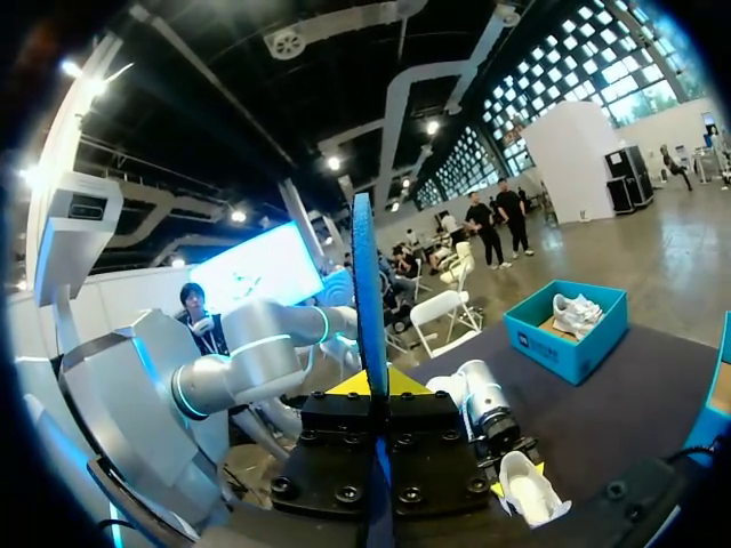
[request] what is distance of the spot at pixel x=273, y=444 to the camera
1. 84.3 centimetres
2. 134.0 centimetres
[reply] 2. 134.0 centimetres
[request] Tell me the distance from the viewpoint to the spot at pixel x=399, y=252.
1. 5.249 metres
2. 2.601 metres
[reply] 1. 5.249 metres
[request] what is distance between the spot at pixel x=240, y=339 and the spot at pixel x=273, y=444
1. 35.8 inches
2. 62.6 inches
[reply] 2. 62.6 inches
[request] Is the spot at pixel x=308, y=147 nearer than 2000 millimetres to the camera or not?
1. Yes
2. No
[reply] 2. No
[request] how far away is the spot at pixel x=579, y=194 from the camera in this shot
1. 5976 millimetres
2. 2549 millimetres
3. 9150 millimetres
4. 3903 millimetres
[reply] 4. 3903 millimetres
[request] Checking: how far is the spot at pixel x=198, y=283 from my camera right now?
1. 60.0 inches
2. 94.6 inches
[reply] 1. 60.0 inches
